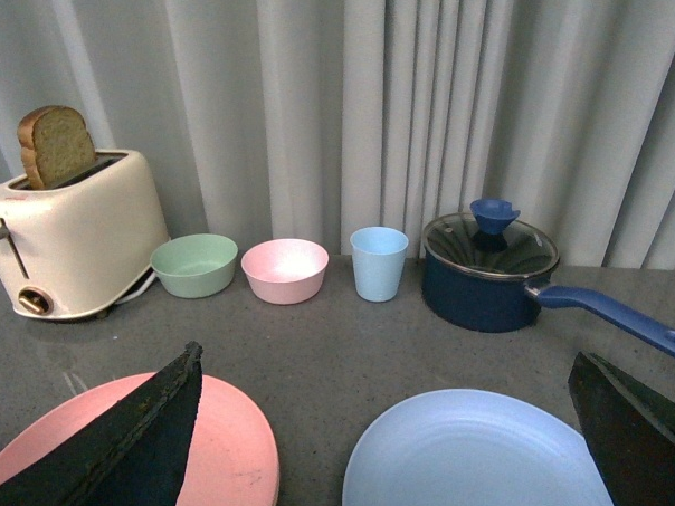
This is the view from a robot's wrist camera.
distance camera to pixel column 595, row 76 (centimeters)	57
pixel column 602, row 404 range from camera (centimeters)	9
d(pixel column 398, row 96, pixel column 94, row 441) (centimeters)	57
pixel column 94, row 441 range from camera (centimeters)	7
